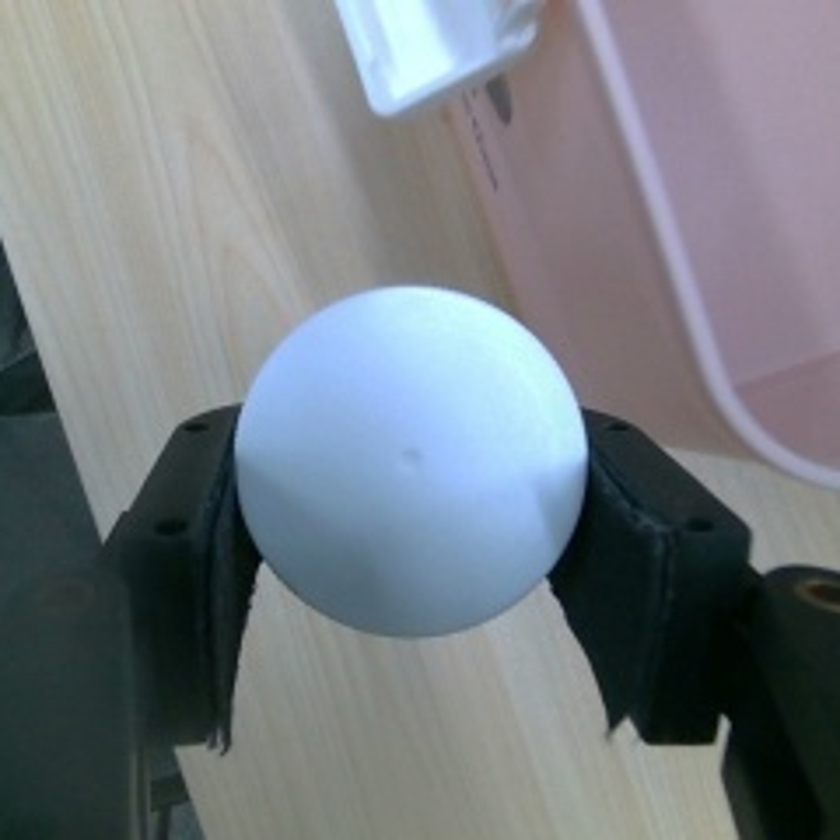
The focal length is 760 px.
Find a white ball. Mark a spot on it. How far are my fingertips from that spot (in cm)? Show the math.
Where the fingertips would meet: at (391, 463), depth ≈ 11.2 cm
White ball: at (411, 453), depth ≈ 8.1 cm
Forward = object depth − fingertip depth = 8.1 − 11.2 = -3.1 cm
Right of the fingertips ≈ 0.0 cm
Down from the fingertips ≈ -0.3 cm
Distance = √(forward² + right² + down²) = √((-3.1)² + 0.0² + (-0.3)²) = 3.1 cm
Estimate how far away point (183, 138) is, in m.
0.243
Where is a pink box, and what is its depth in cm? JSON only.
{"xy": [771, 173], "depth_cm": 23.2}
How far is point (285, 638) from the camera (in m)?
0.245
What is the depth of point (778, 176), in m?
0.232
